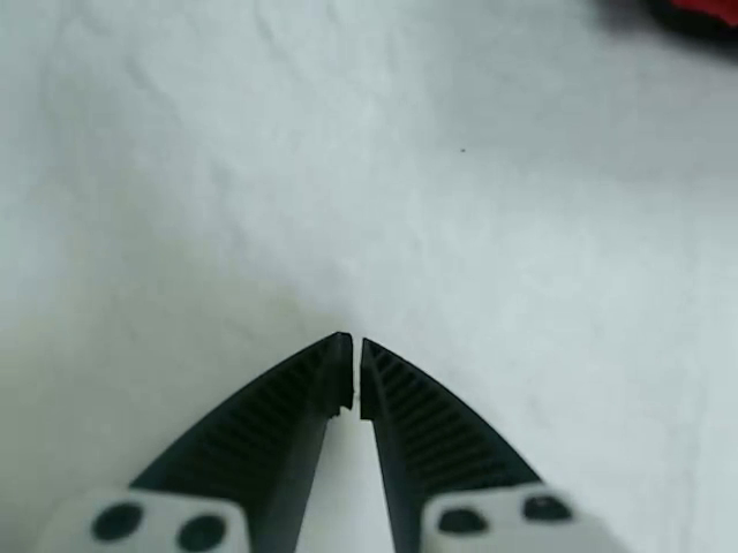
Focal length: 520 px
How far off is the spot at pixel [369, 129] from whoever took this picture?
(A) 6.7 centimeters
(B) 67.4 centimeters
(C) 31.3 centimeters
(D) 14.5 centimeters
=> (D) 14.5 centimeters
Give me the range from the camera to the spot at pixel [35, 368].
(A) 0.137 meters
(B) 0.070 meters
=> (A) 0.137 meters
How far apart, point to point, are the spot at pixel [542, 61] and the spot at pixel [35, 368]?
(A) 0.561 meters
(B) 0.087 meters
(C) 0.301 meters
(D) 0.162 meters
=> (D) 0.162 meters
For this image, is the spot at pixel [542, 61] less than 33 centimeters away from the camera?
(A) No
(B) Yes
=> (B) Yes
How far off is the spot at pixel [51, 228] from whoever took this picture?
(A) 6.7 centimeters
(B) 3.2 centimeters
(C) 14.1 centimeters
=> (C) 14.1 centimeters
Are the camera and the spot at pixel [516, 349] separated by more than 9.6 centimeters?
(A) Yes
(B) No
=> (A) Yes
